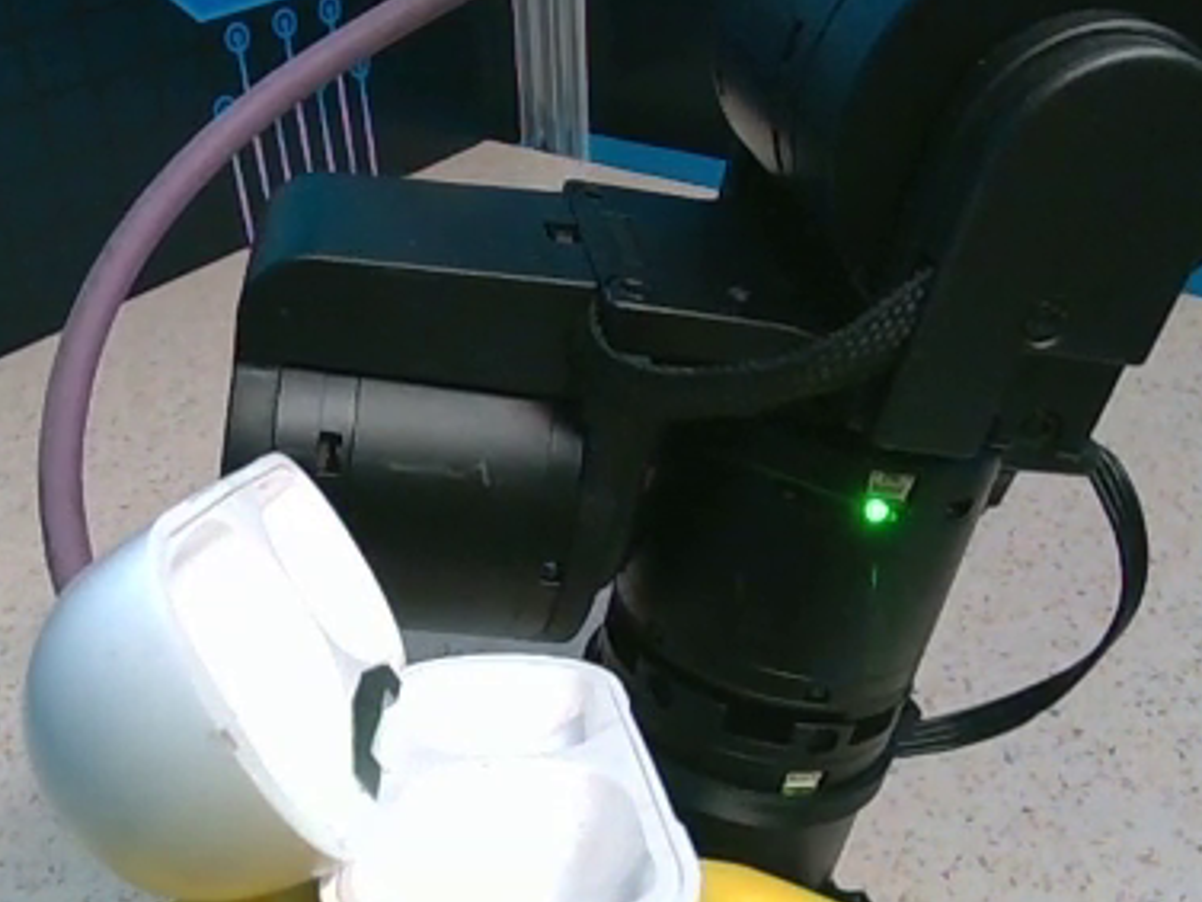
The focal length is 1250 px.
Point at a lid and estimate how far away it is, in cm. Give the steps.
Location: (206, 670)
Edge pixels: (123, 550), (332, 864)
Apparent span = √((332 − 123)² + (864 − 550)²) = 377 px
True span ≈ 2.0 cm
Depth = focal length × true span / apparent span = 1250 × 2.0 / 377 = 6.6 cm
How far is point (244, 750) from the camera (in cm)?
6.2
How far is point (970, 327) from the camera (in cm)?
15.4
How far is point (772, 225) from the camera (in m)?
0.209
